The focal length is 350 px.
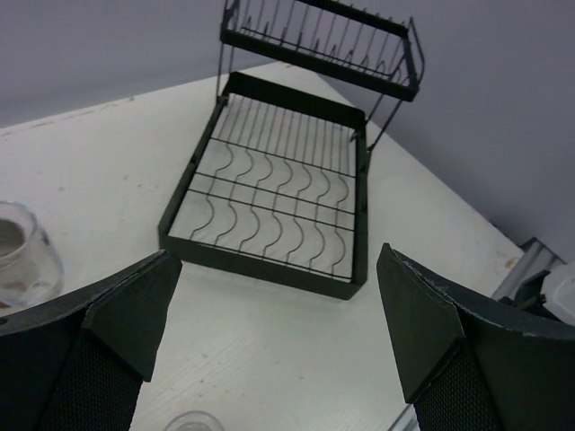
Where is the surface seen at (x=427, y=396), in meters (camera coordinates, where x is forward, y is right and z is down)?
(0.100, 0.039, 0.052)

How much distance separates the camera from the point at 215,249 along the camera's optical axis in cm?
43.9

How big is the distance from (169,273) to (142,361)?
0.115ft

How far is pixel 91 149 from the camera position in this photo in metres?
0.570

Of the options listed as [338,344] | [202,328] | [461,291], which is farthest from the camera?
[338,344]

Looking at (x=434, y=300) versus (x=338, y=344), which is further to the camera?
(x=338, y=344)

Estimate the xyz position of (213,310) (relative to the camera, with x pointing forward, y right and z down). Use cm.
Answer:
(46.6, -10.6, 12.3)

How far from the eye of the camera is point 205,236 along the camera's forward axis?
0.505 meters

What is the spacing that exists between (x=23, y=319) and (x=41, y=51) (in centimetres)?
64.5

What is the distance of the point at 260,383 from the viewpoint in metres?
0.427

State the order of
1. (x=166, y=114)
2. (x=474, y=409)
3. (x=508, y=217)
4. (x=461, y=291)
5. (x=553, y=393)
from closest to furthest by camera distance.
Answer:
(x=553, y=393)
(x=474, y=409)
(x=461, y=291)
(x=166, y=114)
(x=508, y=217)

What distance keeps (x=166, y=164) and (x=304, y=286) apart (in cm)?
31.2

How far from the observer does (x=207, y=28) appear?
0.718 metres

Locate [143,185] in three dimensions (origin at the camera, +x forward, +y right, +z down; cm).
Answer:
(55.5, -23.8, -5.2)

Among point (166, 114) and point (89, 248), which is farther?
point (166, 114)

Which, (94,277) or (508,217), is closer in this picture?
(94,277)

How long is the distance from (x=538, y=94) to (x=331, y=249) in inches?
18.00

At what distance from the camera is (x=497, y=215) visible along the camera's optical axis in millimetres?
749

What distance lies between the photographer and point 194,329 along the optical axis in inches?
17.53

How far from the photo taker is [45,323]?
0.072m

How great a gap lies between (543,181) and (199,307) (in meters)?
0.657

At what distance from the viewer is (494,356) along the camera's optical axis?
69 millimetres

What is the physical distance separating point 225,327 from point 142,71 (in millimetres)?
533
